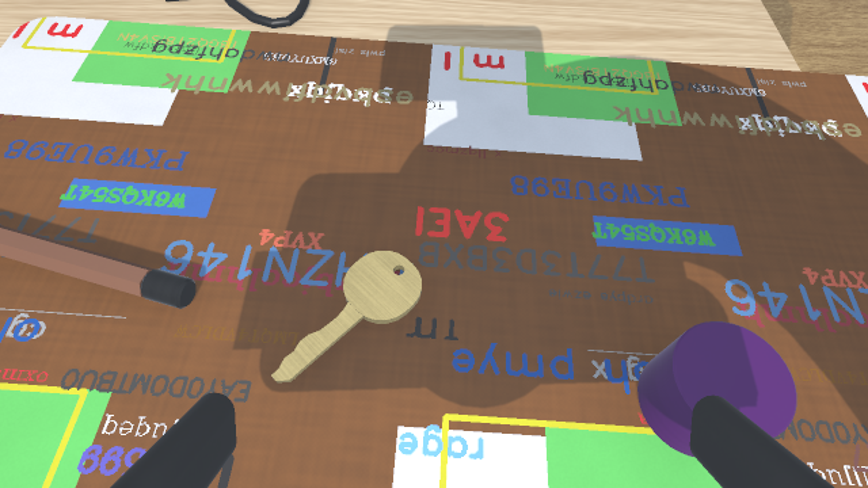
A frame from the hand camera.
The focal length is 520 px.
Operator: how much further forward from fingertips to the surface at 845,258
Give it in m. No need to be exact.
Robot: 0.08 m
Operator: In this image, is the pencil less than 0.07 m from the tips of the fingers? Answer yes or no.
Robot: no
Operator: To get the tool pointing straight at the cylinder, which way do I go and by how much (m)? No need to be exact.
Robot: right by 0.07 m, up by 0.01 m
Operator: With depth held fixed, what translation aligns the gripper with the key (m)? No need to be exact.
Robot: left by 0.03 m, up by 0.02 m
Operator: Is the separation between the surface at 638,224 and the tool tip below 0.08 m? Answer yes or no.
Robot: no
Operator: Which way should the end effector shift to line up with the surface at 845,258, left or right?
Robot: right
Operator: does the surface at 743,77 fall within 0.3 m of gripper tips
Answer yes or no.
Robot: yes
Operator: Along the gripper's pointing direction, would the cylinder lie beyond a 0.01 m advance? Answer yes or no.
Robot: yes
